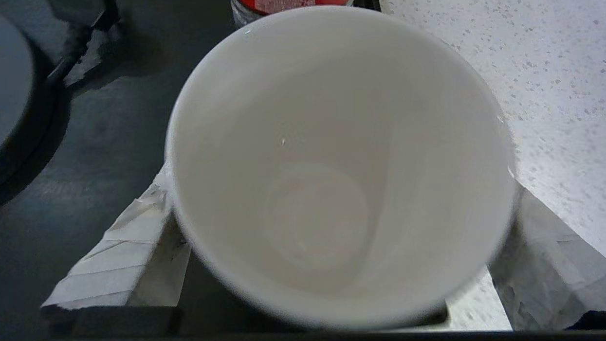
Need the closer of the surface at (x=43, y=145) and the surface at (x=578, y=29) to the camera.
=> surface at (x=43, y=145)
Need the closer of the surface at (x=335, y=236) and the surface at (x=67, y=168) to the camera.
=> surface at (x=335, y=236)
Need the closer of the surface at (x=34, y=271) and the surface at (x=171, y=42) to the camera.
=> surface at (x=34, y=271)
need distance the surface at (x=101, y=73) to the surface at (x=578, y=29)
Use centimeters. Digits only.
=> 33.8
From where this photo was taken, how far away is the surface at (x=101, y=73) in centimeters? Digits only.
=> 19.6
